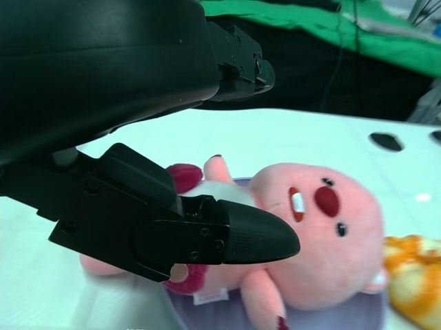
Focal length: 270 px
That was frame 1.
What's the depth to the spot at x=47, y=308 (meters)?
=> 0.210 m
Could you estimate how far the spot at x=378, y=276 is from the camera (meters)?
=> 0.208 m
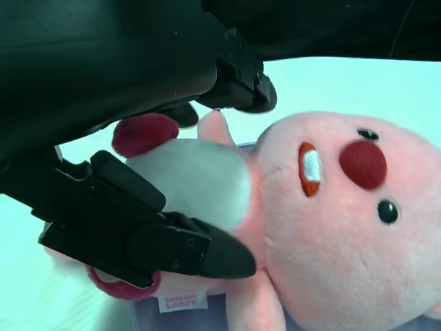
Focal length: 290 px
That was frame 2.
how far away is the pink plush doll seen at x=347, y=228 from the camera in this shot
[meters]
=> 0.115 m
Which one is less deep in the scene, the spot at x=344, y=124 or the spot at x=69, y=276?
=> the spot at x=344, y=124
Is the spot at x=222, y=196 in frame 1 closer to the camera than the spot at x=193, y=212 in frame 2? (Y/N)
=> N
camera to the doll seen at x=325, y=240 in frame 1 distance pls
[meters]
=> 0.183 m
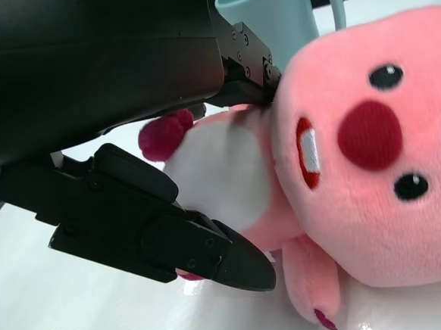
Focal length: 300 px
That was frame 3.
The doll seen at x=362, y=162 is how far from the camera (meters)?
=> 0.096 m
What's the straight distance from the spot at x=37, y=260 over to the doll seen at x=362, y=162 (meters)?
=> 0.321 m
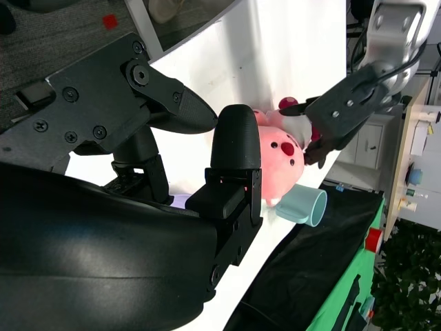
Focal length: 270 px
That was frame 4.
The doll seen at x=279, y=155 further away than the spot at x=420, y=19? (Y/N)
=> Y
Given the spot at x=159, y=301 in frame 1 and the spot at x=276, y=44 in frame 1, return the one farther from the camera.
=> the spot at x=276, y=44 in frame 1
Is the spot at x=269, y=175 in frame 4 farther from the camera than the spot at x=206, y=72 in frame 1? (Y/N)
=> Y
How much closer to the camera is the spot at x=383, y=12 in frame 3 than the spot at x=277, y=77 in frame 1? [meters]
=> 0.415 m
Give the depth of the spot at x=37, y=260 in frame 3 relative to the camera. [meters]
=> 0.300 m
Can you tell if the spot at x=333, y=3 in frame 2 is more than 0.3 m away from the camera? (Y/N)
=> Y
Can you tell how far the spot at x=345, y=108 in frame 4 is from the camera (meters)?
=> 0.300 m
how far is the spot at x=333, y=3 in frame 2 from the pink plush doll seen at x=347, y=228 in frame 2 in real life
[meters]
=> 0.628 m
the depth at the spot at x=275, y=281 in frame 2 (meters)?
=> 0.131 m
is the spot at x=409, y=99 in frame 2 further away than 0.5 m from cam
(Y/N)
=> N
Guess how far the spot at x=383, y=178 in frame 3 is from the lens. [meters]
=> 0.094 m
